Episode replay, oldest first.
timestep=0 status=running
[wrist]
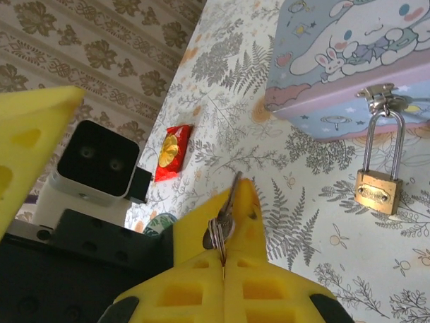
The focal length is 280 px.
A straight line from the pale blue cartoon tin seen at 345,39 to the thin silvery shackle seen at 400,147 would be 83 millimetres long.
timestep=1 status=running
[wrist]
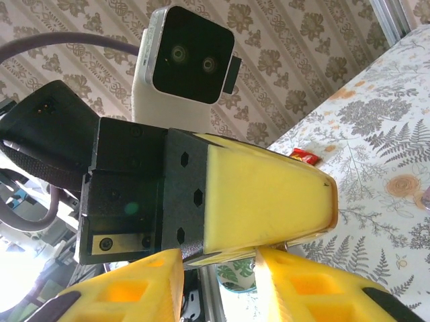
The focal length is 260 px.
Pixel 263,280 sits 77 millimetres from the camera.
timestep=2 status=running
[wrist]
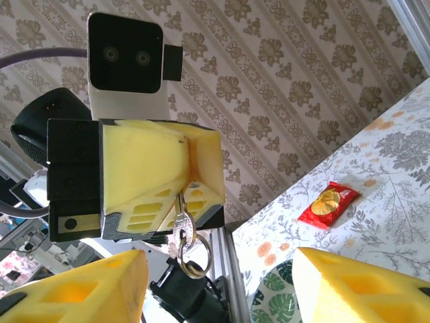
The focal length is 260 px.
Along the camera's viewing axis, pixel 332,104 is 711 millimetres out.
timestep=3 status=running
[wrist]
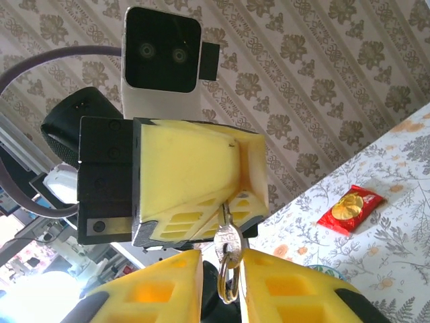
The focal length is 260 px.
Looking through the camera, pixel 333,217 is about 492 millimetres away.
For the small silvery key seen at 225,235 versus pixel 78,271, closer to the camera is the small silvery key seen at 225,235.
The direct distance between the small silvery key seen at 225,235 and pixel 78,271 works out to 1386 millimetres.
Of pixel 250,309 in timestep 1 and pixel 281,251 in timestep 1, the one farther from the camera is pixel 250,309 in timestep 1.
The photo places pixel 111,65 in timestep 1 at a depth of 648 millimetres.
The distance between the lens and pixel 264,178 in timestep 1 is 79 millimetres.
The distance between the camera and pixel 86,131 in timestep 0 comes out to 168 millimetres.
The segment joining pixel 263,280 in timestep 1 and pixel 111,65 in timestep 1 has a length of 689 millimetres.
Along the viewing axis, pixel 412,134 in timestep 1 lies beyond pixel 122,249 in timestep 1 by 285 millimetres.
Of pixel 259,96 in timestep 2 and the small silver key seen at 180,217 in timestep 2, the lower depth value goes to the small silver key seen at 180,217 in timestep 2.
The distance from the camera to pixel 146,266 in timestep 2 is 93 millimetres.
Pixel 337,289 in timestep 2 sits 64 millimetres from the camera.
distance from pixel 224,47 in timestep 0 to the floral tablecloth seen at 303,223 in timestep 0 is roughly 372 millimetres
